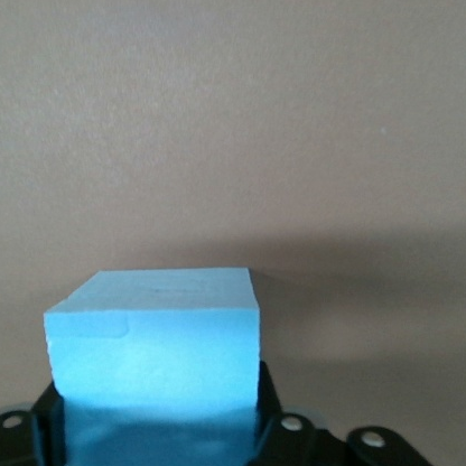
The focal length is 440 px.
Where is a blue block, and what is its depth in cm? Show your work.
Location: (154, 350)
Edge pixels: (55, 383), (257, 378)
Size in the image = √((257 - 55)² + (383 - 378)²) = 202 px
Actual size ≈ 5.9 cm
Depth = focal length × actual size / size in the image = 440 × 5.9 / 202 = 12.9 cm
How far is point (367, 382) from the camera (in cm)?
17.8
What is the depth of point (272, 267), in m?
0.177
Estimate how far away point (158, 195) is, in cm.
17.8
